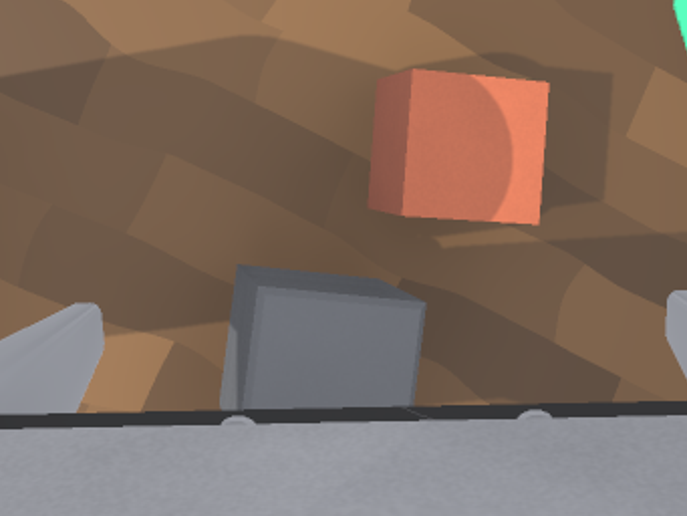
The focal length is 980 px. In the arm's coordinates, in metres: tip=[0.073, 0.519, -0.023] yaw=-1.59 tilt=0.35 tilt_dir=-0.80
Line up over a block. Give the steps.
Block: pixel (319, 341)
Spot straight below the gripper: (360, 306)
Gap right in the image ≈ -0.008 m
Gap up in the image ≈ -0.006 m
Image right, in the arm's axes = (cos(yaw), sin(yaw)) = (cos(-1.59), sin(-1.59)) = (-0.019, -1.000)
Image up, in the arm's axes = (-sin(yaw), cos(yaw)) = (1.000, -0.019)
Move = gap right × image right + gap up × image up = -0.008 × (-0.019, -1.000) + (-0.006) × (1.000, -0.019) = (-0.006, 0.008) m
New position = tip + move = (0.073, 0.519) + (-0.006, 0.008) = (0.067, 0.527) m
Length of the move = √((-0.006)² + 0.008²) = 0.010 m
Already lined up (within 0.02 m)? 0.010 < 0.02, so yes
